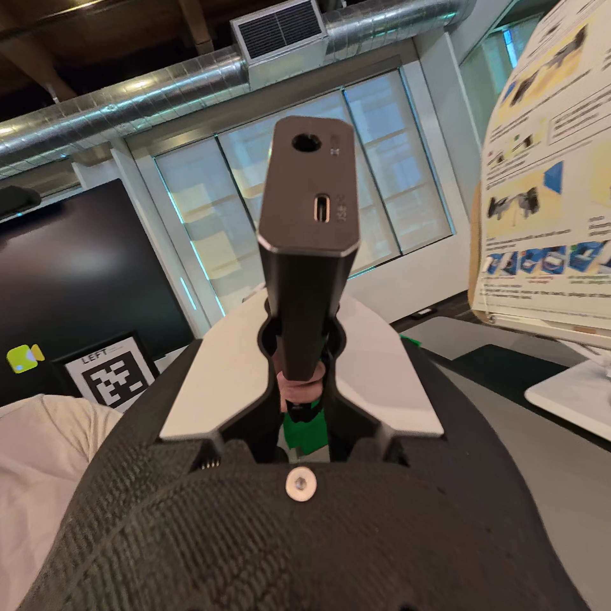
- Quick check: how far is the surface at x=529, y=473 from the surface at x=543, y=316? I need it in m. Just the number.
= 0.18
- What's the z-distance of the surface at x=147, y=219 from the camera? I need it in m. Just the number.
= 2.49
- distance camera the surface at x=543, y=316
I need it in m. Just the number.
= 0.30
- What's the camera depth reading for the surface at x=529, y=473? I need it in m. Just the number.
= 0.29
- How far would I have to move to get from the surface at x=395, y=243 to the surface at x=52, y=21 in a straight line? I need it in m. Just the number.
= 3.26
